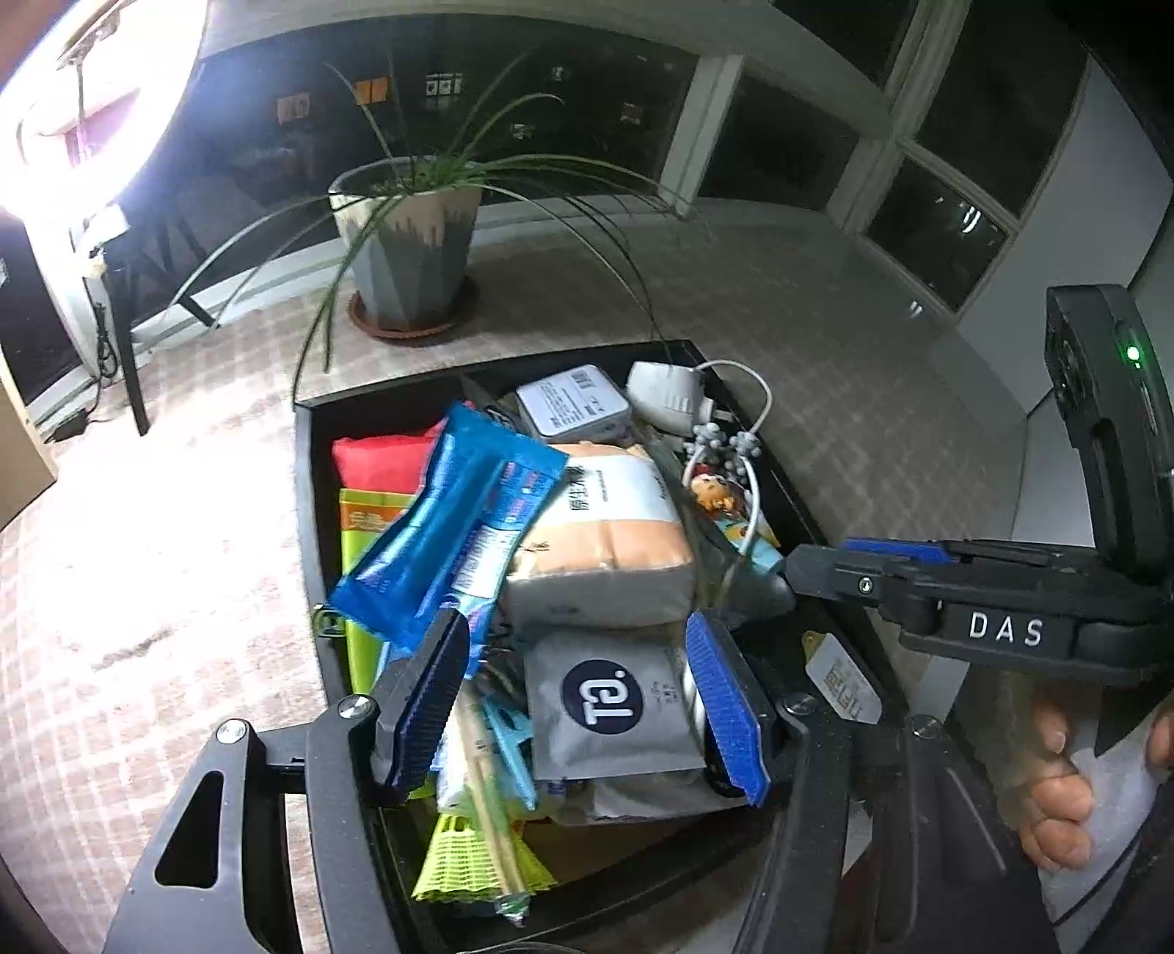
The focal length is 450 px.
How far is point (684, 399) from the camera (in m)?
0.33
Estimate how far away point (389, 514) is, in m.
0.22
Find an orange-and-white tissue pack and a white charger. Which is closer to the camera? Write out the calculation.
Orange-and-white tissue pack: pixel (602, 544), depth ≈ 20.2 cm
White charger: pixel (665, 393), depth ≈ 32.8 cm
Compare the depths: 20.2 < 32.8
Closer to the camera: orange-and-white tissue pack
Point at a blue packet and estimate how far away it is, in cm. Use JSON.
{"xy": [448, 522], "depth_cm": 20.1}
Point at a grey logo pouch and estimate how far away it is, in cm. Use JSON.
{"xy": [610, 705], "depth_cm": 18.2}
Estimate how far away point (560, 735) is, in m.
0.17
